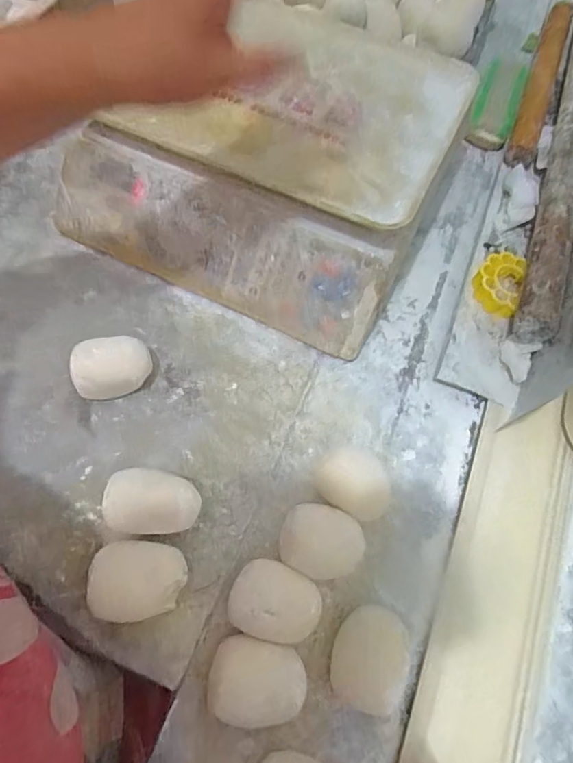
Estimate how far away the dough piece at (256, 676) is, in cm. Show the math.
Edge pixels: (207, 681), (306, 681)
Actual size ≈ 6.8 cm
Size in the image = 306 − 207 = 99 px
Focal length ≈ 480 px
Distance from the camera = focal length × actual size / size in the image = 480 × 6.8 / 99 = 33.0 cm
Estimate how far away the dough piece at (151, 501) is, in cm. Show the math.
Edge pixels: (101, 501), (202, 501)
Actual size ≈ 7.8 cm
Size in the image = 202 − 101 = 101 px
Distance from the camera = focal length × actual size / size in the image = 480 × 7.8 / 101 = 37.1 cm
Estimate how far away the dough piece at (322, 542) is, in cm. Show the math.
Edge pixels: (278, 543), (366, 543)
Actual size ≈ 6.7 cm
Size in the image = 366 − 278 = 88 px
Distance from the camera = focal length × actual size / size in the image = 480 × 6.7 / 88 = 36.5 cm
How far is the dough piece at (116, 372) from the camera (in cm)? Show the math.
Edge pixels: (69, 367), (153, 367)
Actual size ≈ 7.4 cm
Size in the image = 153 − 69 = 84 px
Distance from the camera = focal length × actual size / size in the image = 480 × 7.4 / 84 = 42.3 cm
